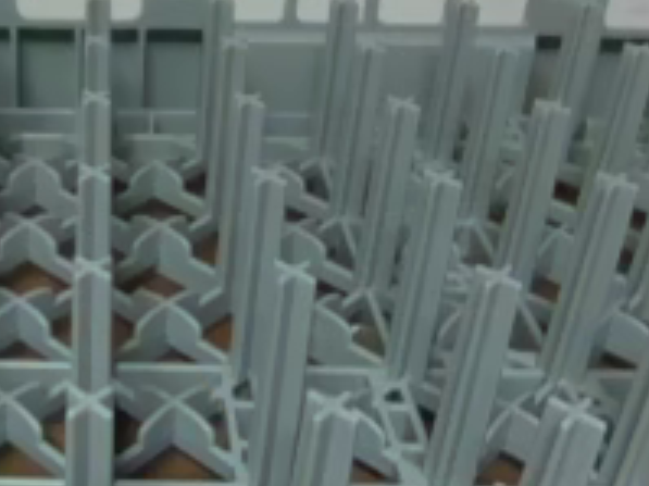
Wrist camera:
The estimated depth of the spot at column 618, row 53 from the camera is 558 mm.
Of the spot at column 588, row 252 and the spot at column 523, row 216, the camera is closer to the spot at column 588, row 252.
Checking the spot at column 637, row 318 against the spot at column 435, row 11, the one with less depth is the spot at column 637, row 318.
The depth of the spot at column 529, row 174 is 426 mm.
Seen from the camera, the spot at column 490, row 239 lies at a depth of 463 mm.
